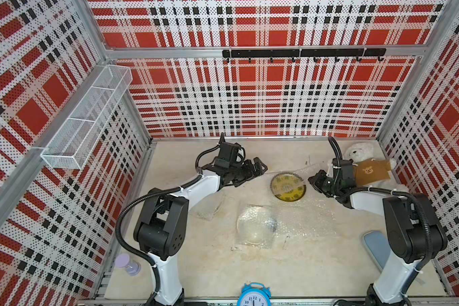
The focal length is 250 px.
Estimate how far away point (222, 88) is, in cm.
107.1
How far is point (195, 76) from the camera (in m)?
1.015
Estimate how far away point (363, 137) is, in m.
1.269
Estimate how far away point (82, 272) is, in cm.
80.4
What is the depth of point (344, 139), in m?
1.250
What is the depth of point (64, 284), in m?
0.727
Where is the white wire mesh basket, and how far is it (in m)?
(70, 148), 0.694 m
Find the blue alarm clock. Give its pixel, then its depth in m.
(254, 301), 0.750 m
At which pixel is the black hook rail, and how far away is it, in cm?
(314, 53), 90.4 cm
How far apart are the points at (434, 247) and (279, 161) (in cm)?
70.6
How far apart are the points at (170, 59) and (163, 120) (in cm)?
33.2
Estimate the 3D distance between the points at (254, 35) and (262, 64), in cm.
12.0
